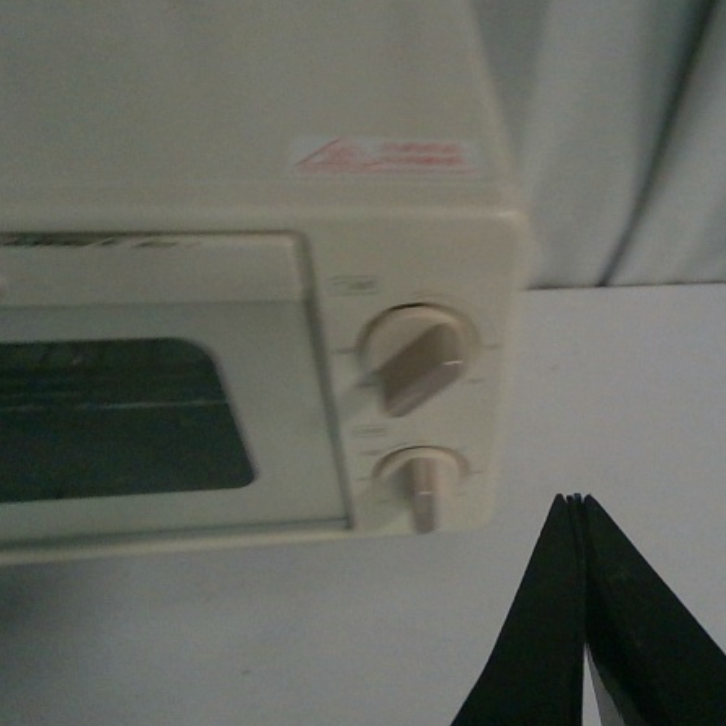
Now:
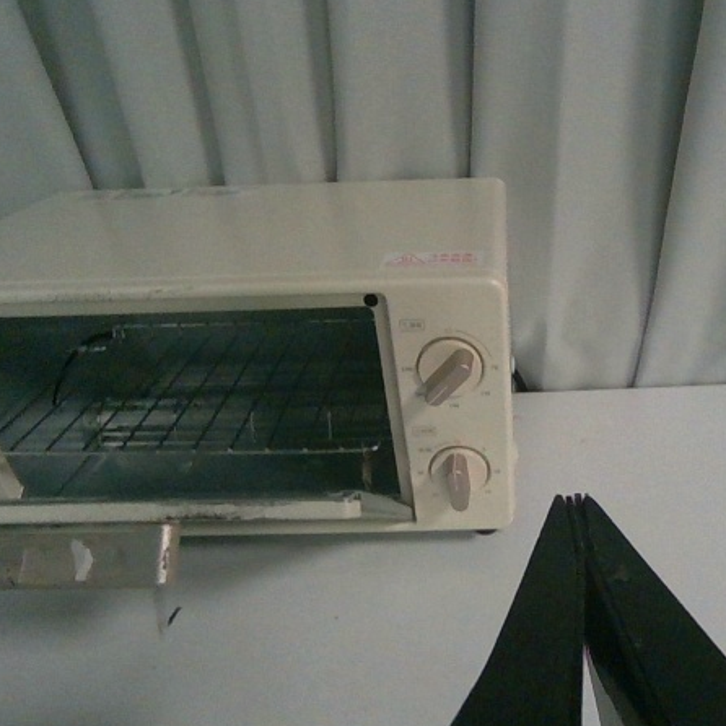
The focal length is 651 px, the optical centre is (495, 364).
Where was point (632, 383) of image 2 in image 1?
[604, 281]
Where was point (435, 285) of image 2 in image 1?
[401, 218]
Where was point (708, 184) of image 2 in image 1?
out of view
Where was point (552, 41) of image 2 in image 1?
out of view
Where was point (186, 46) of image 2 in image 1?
out of view
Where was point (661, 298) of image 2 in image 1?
[664, 181]
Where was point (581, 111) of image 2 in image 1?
out of view
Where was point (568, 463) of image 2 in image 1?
[538, 401]
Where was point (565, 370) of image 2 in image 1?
[525, 267]
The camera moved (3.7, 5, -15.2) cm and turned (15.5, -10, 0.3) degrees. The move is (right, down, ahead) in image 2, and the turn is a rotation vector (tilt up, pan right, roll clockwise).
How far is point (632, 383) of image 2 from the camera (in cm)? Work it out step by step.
Same point in image 1: (604, 281)
Lens distortion: small
Without the rotation = (604, 281) rotated by (-15.5, 10, -0.3) degrees = (727, 458)
Disparity in x = 727 − 632 = 95 px
Pixels from centre = 727 − 495 = 232 px
Depth = (focal length × move right − pixels from centre × move ahead) / disparity = (651 × 3.7 − 232 × (-15.2)) / 95 = (2408.7 − (-3526.4)) / 95 = 5935.1 / 95 = 62.5 cm
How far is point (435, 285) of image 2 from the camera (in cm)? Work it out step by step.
Same point in image 1: (401, 218)
Lens distortion: small
Without the rotation = (401, 218) rotated by (-15.5, 10, -0.3) degrees = (517, 398)
Disparity in y = 398 − 285 = 113 px
Pixels from centre = 398 − 364 = 34 px
Depth = (focal length × move down − pixels from centre × move ahead) / disparity = (651 × 5 − 34 × (-15.2)) / 113 = (3255 − (-516.8)) / 113 = 3771.8 / 113 = 33.4 cm
